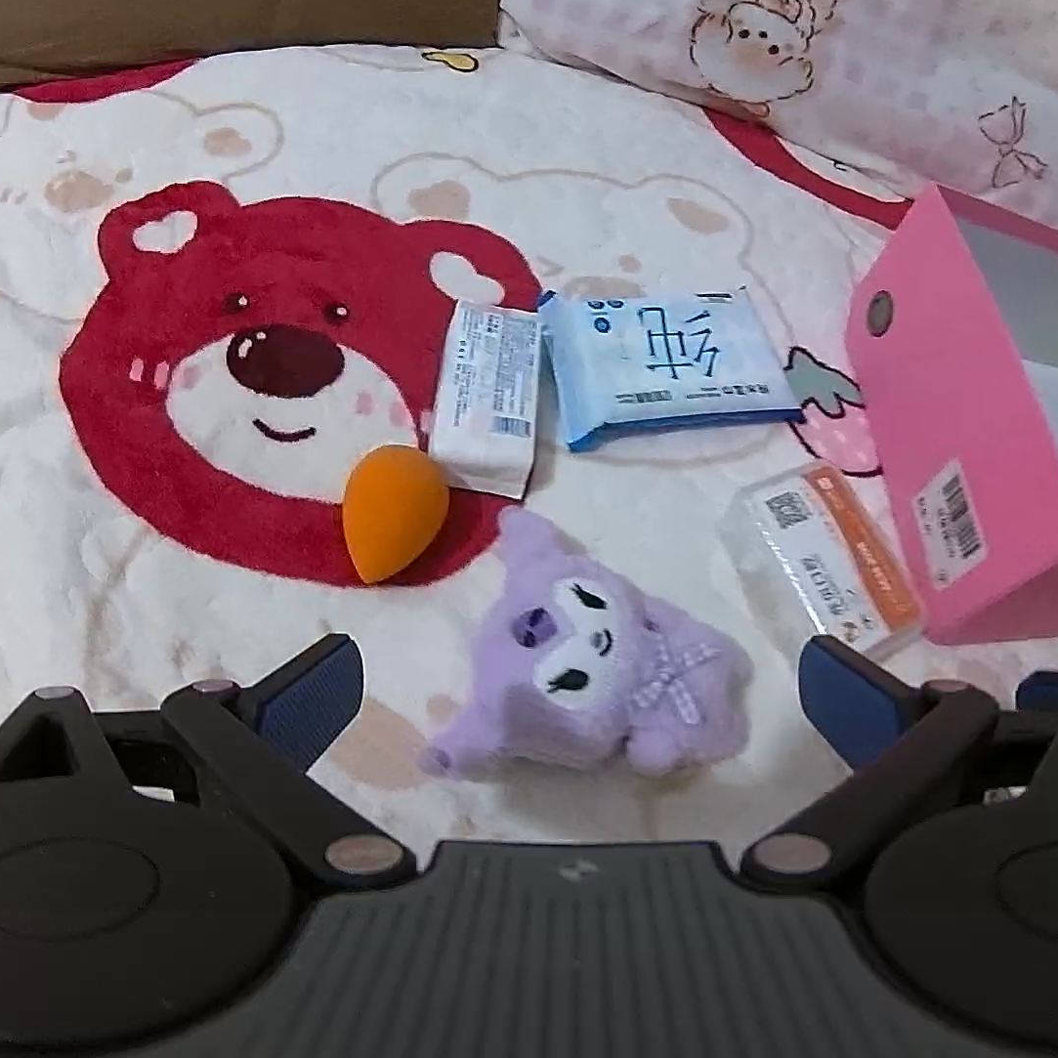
Prompt: Would a block dropped immediately to the image-right of the orange sponge crowd the space between the orange sponge and the purple plush?
Response: yes

Prompt: To tow the purple plush farther from the orange sponge, which way should the robot drag it, left or right?
Response: right

